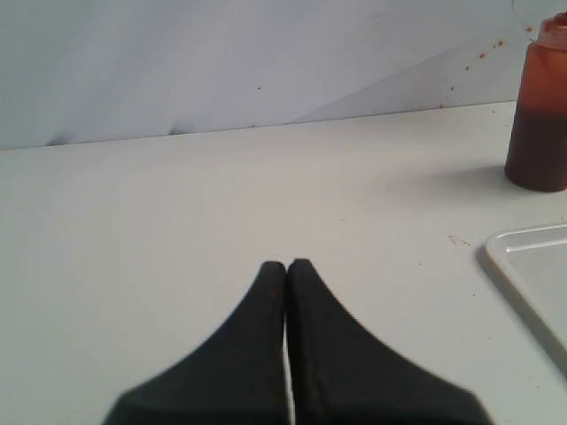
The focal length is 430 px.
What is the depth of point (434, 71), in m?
0.66
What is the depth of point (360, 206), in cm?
47.4
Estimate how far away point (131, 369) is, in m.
0.32
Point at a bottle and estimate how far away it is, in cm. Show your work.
Position in the image: (537, 115)
Edges: (535, 41), (535, 190)
Apparent size = 190 - 41 = 149 px
True size: about 15.2 cm
Depth = focal length * true size / apparent size = 430 * 15.2 / 149 = 43.9 cm
